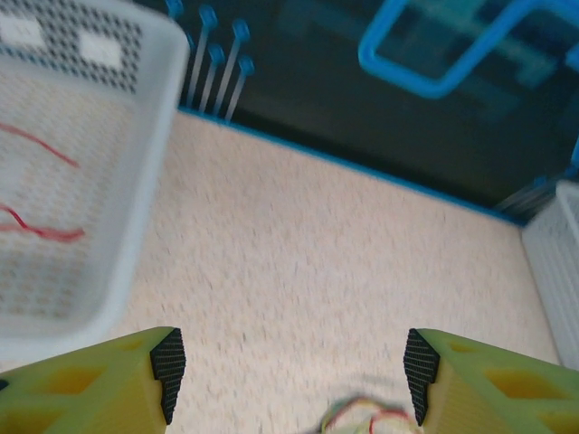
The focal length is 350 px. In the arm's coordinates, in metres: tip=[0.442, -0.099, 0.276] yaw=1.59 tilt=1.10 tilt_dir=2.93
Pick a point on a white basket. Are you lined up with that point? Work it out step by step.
White basket: pixel (93, 68)
Going straight down, the gripper lands at: (166, 411)
Gap right in the image: about -0.153 m
Gap up in the image: about 0.334 m
Image right, in the arm's axes = (cos(yaw), sin(yaw)) = (cos(1.59), sin(1.59)) = (-0.019, 1.000)
Image up, in the arm's axes = (-sin(yaw), cos(yaw)) = (-1.000, -0.019)
Move = gap right * image right + gap up * image up = -0.153 * (-0.019, 1.000) + 0.334 * (-1.000, -0.019) = (-0.331, -0.159) m
New position = tip + move = (0.442, -0.099) + (-0.331, -0.159) = (0.111, -0.258) m
Distance to move = sqrt((-0.331)^2 + (-0.159)^2) = 0.367 m
Lined up (within 0.02 m)? 0.367 >= 0.02, so no
